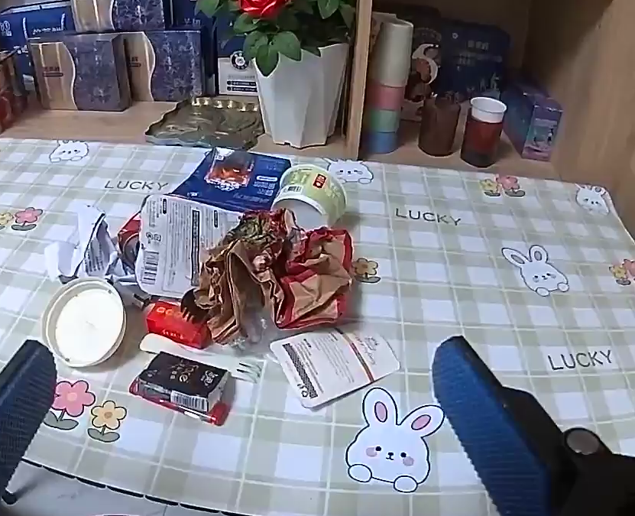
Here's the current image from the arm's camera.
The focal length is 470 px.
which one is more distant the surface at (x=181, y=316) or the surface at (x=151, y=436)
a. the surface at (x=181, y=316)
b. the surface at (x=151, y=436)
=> a
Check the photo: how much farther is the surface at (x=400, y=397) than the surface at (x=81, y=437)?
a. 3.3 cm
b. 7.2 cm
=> b
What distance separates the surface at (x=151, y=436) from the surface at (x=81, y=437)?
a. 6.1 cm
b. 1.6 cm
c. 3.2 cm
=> a
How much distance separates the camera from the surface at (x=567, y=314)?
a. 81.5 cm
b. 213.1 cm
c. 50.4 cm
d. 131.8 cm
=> c
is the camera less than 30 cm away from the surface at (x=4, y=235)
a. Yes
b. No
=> b
